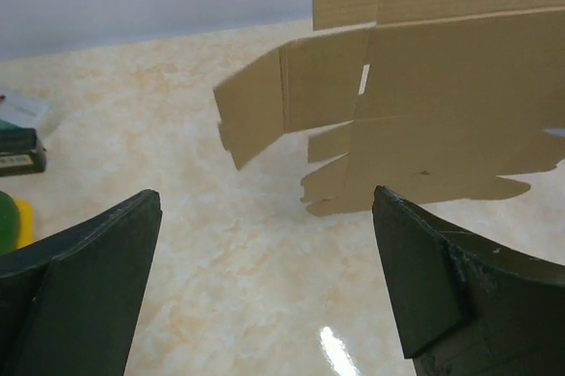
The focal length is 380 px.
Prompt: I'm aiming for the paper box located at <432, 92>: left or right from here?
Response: right

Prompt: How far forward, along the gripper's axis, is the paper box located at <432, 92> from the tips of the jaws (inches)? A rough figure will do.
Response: 5

